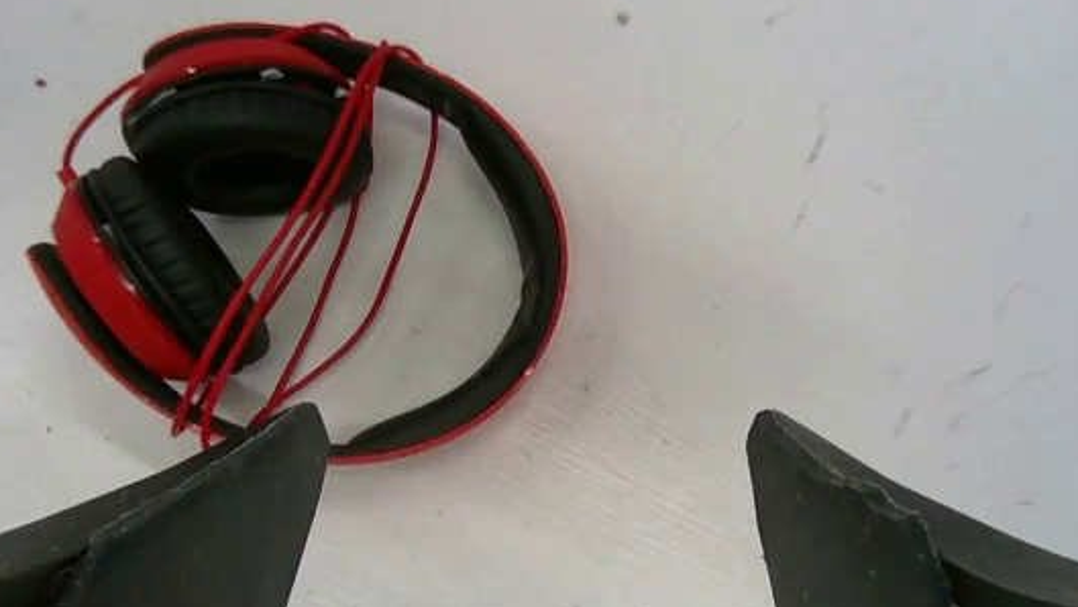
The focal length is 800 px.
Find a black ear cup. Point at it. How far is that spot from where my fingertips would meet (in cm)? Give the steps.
Where the fingertips would meet: at (535, 427), depth ≈ 14.9 cm
Black ear cup: at (231, 147), depth ≈ 30.2 cm
Ahead = object depth - fingertip depth = 30.2 - 14.9 = 15.3 cm
Right of the fingertips ≈ -12.2 cm
Down from the fingertips ≈ -8.9 cm
Total distance = √(ahead² + right² + down²) = √(15.3² + (-12.2)² + (-8.9)²) = 21.5 cm
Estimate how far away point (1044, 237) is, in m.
0.40
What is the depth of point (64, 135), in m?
0.36
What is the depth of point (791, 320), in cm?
37.5
